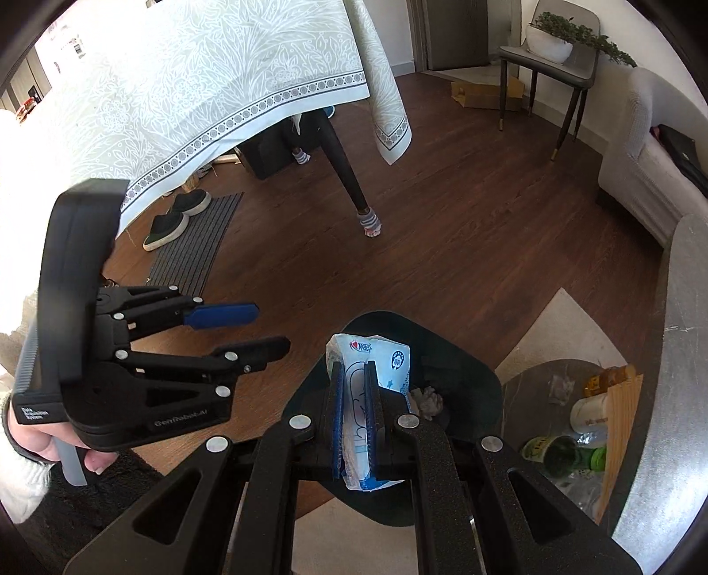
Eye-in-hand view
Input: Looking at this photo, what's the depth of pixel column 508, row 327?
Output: Its depth is about 57.1cm.
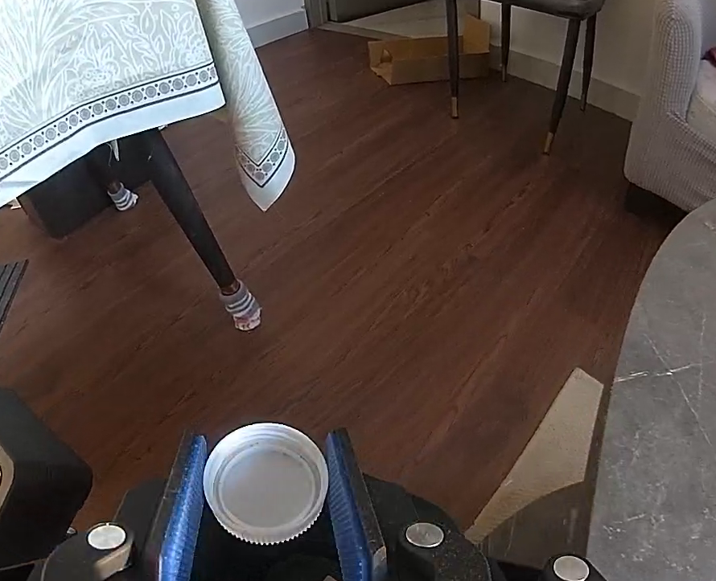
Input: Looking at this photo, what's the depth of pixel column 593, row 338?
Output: Its depth is about 80.5cm.
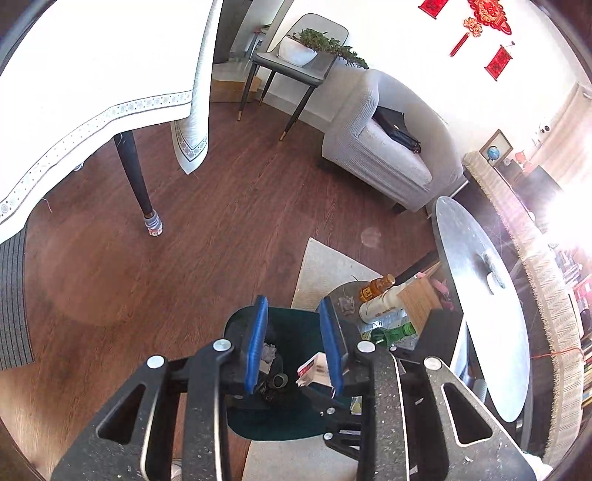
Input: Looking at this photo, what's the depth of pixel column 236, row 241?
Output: Its depth is about 74.3cm.
